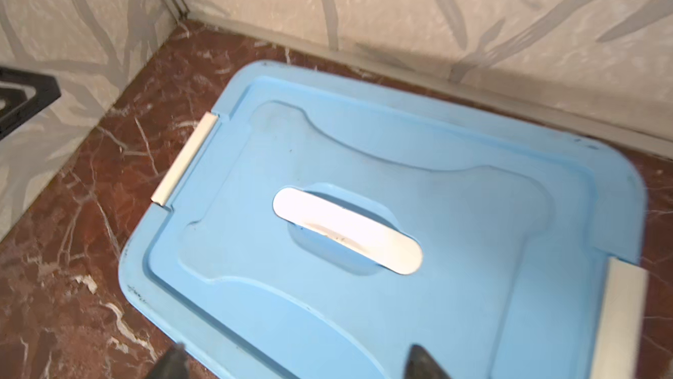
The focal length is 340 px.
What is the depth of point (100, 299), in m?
0.486
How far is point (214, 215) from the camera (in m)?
0.286
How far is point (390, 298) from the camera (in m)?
0.222
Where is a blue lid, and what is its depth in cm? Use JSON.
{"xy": [517, 202], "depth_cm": 22.7}
